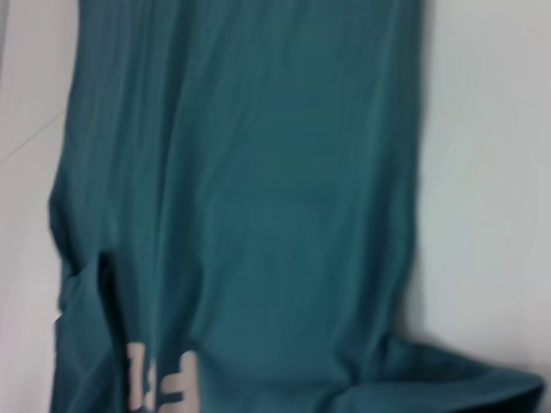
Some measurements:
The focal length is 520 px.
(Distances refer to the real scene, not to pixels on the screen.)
Distance (the point at (9, 22), the point at (301, 156))	34.2 inches.
the point at (301, 156) camera depth	13.4 inches.
depth reading for the point at (389, 250)	11.0 inches.
farther one between the point at (9, 22) and the point at (383, 293)	The point at (9, 22).
